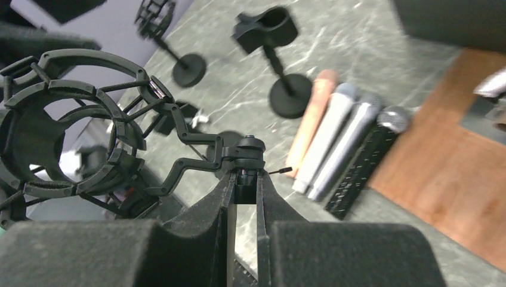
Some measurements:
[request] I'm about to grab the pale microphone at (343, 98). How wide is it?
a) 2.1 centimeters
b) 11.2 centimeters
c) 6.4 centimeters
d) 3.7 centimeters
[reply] d)
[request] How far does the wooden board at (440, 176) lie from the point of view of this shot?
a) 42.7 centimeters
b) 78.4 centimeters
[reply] a)
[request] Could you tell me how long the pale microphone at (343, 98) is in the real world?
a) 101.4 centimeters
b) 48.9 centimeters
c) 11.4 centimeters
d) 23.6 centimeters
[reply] d)
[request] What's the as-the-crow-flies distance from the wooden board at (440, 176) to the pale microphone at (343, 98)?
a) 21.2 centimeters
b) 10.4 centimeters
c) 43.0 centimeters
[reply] a)
